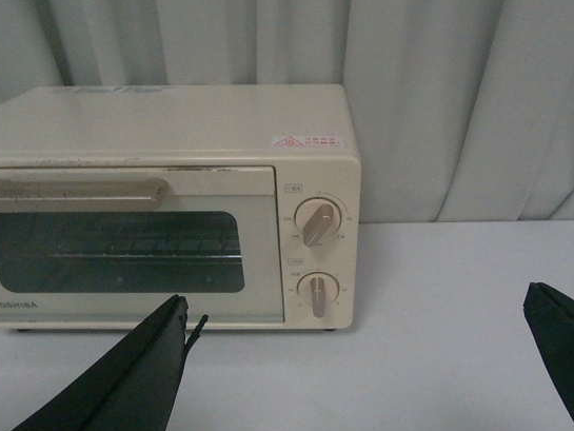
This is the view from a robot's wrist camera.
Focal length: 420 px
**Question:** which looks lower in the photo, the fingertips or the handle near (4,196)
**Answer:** The fingertips are lower in the photo.

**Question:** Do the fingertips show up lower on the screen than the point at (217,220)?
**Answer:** Yes.

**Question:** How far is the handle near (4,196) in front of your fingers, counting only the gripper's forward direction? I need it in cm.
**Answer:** 17.6 cm.

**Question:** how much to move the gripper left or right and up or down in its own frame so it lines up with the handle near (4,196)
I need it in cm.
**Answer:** Go 21.8 cm left and 7.0 cm down.

